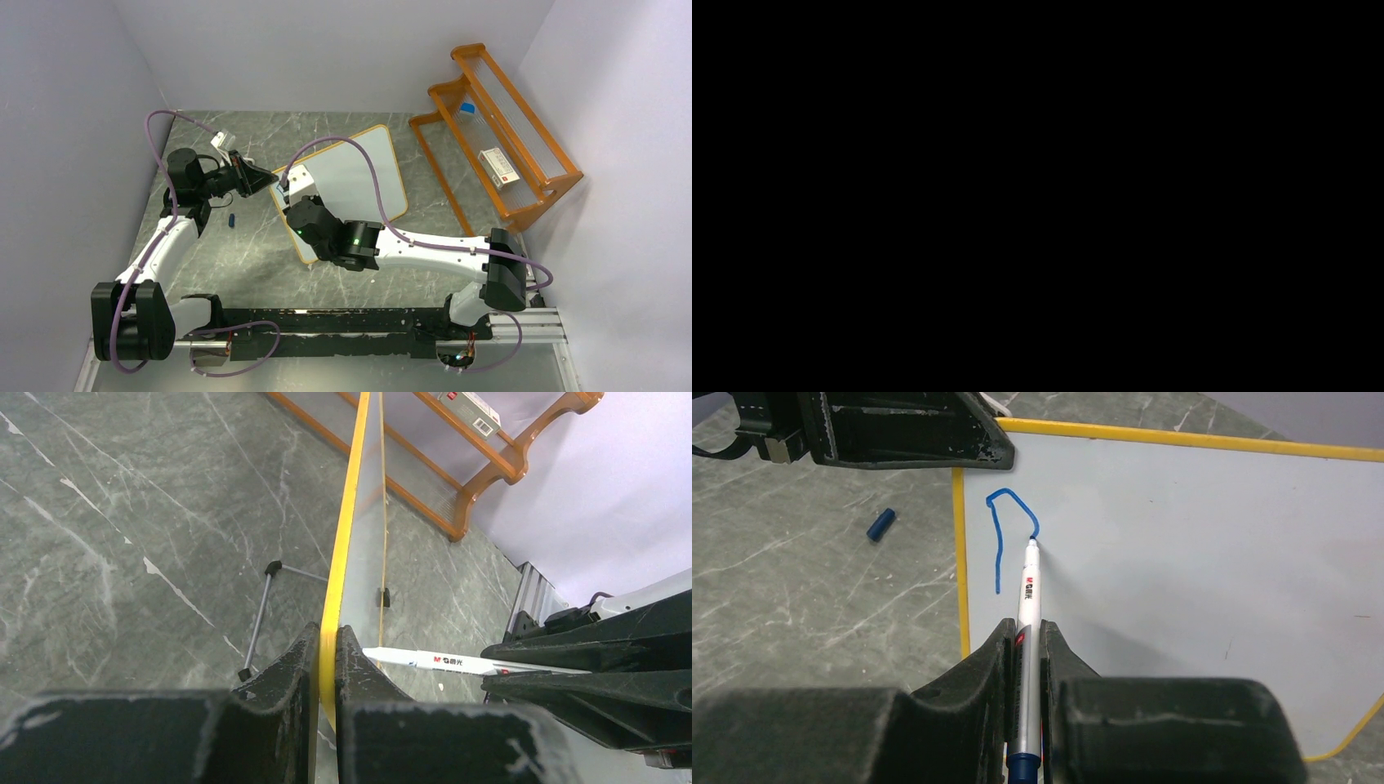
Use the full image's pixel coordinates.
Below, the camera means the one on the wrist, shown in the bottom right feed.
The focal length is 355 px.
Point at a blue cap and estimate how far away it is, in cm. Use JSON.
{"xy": [881, 524], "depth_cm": 40.3}
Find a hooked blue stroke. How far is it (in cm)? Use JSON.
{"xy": [999, 539], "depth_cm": 21.1}
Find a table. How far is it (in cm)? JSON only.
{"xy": [773, 597], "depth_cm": 36.9}
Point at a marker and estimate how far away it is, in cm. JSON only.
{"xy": [1028, 597], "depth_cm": 15.8}
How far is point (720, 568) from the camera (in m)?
0.373
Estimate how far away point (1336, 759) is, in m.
0.374
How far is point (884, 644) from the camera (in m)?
0.365
